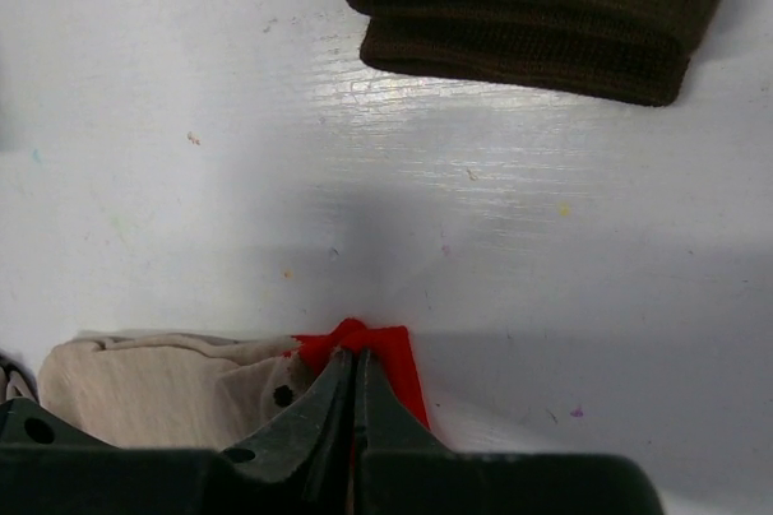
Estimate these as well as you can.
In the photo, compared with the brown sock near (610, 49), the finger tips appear lower.
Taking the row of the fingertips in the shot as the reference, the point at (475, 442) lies below it.
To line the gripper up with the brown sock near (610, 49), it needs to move 2 in to the right.
